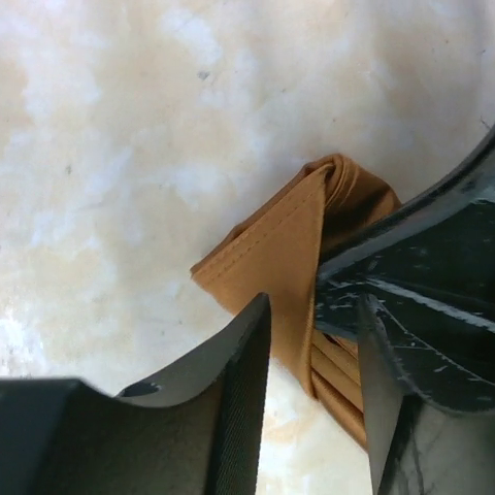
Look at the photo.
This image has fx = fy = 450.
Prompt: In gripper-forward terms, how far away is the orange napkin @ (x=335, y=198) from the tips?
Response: 44 mm.

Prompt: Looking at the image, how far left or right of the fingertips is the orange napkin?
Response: Right 8 mm.

